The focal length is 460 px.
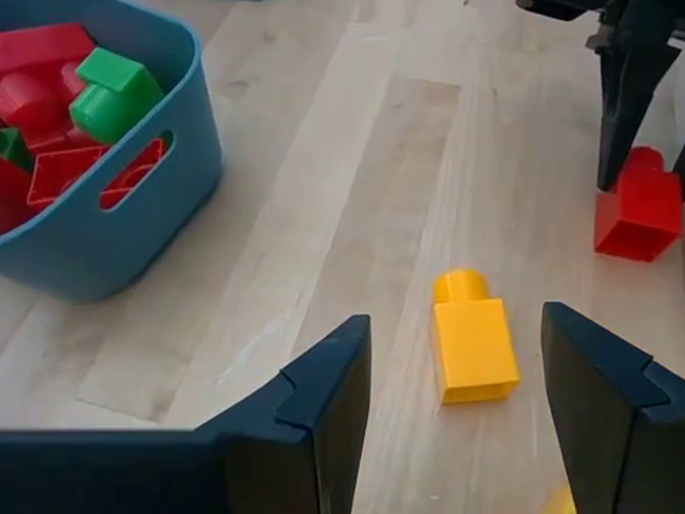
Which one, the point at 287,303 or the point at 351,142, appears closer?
the point at 287,303

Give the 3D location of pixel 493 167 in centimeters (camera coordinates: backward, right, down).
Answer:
(-27.1, 9.1, -5.4)

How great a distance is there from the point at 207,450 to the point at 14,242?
185mm

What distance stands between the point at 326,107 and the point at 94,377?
20.3 centimetres

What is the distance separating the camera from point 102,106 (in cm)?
24.2

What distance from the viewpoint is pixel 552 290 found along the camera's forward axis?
0.751 ft

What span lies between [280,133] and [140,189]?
0.347ft

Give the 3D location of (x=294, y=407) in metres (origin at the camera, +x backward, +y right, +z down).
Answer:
(-0.066, -0.007, 0.021)

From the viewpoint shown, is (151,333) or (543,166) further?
(543,166)

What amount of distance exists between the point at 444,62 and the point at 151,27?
18.4 cm

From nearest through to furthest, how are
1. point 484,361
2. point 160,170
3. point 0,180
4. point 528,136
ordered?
point 484,361 < point 160,170 < point 0,180 < point 528,136

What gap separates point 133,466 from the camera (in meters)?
0.038

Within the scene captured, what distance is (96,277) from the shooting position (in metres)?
0.231

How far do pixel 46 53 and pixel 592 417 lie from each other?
0.990 ft

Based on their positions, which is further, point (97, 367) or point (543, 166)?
point (543, 166)

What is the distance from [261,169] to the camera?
0.287m

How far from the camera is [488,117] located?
29.0 centimetres

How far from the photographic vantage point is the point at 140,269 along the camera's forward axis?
253 millimetres

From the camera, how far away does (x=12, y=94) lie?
24.9 centimetres

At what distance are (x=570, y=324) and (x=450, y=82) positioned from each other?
26.2cm

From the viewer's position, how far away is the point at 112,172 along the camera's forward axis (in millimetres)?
201

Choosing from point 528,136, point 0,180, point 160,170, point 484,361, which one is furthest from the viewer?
point 528,136

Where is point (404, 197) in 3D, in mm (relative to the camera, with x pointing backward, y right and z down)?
(-267, 37, -34)
